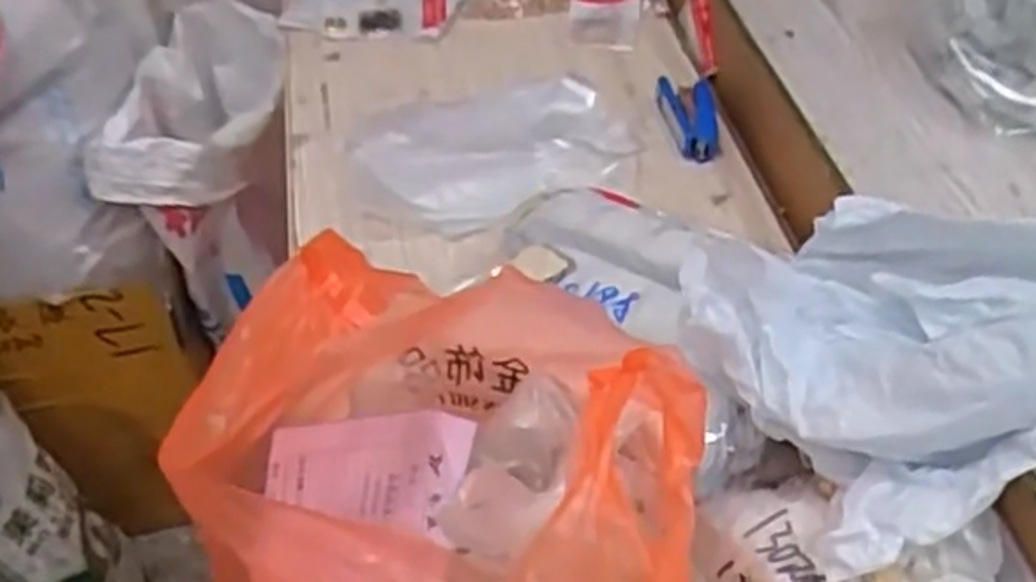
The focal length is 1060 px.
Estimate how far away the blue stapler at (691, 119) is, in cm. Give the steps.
Opposite edges: (697, 80), (709, 161)
True span: about 8.1 cm
Span in the image = sqrt((709 - 697)^2 + (161 - 80)^2) = 82 px
Depth = focal length * true span / span in the image = 1060 * 8.1 / 82 = 104.7 cm
